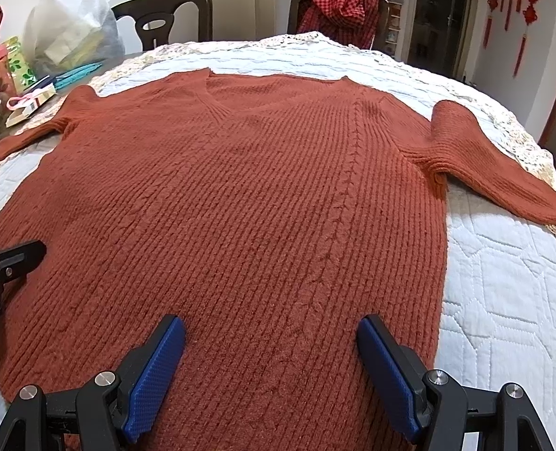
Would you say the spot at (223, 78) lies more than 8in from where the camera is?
Yes
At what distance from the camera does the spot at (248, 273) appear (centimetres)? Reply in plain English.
Seen from the camera, the spot at (248, 273) lies at a depth of 13cm.
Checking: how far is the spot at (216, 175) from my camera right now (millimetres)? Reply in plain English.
The spot at (216, 175) is at a depth of 177mm.
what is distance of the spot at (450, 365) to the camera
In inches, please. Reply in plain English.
Measured from the camera, the spot at (450, 365) is 4in away.
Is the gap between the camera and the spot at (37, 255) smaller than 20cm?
Yes
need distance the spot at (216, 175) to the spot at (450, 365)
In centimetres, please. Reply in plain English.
As the crow flies, the spot at (216, 175) to the spot at (450, 365) is 17cm.
